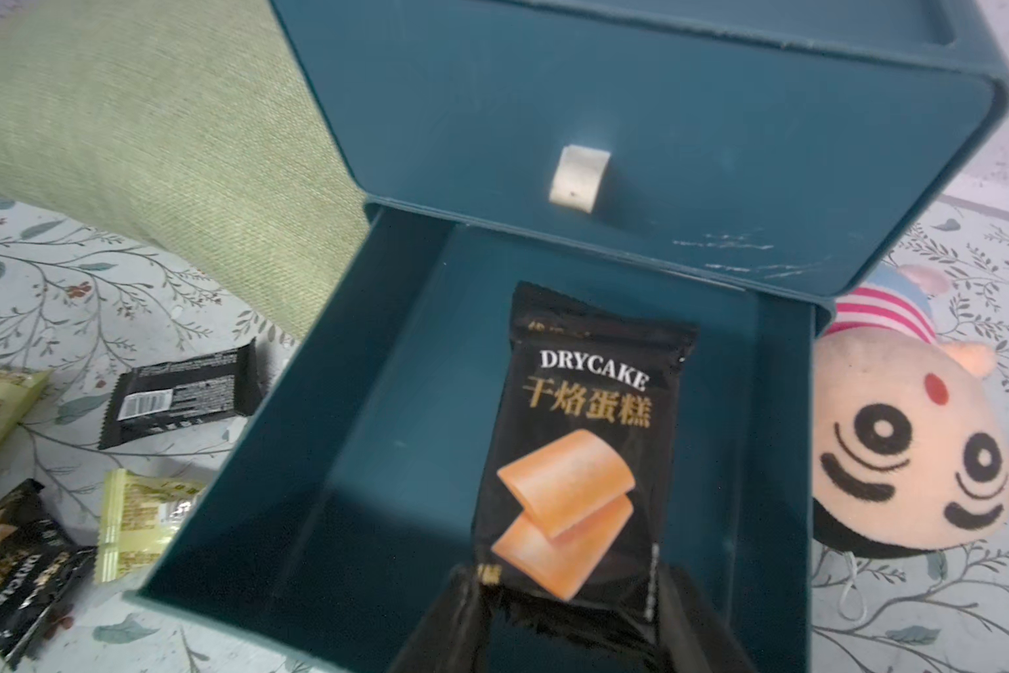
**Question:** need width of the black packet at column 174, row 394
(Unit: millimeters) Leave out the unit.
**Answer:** 43

